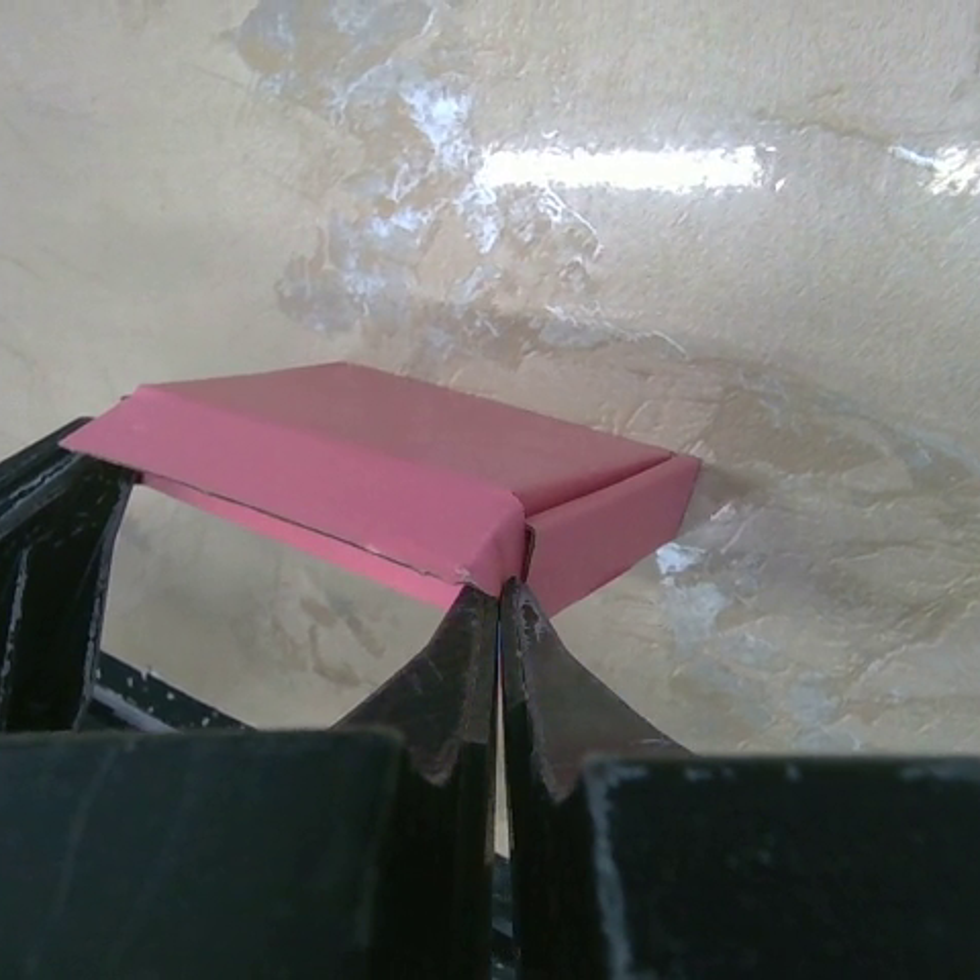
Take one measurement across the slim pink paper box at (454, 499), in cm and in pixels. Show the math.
Actual size ≈ 13.7 cm
Endpoints: (120, 403), (645, 554)
Size in pixels = √((645 - 120)² + (554 - 403)²) = 546 px
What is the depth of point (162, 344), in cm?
32.6
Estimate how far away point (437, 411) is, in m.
0.212
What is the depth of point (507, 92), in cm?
22.0
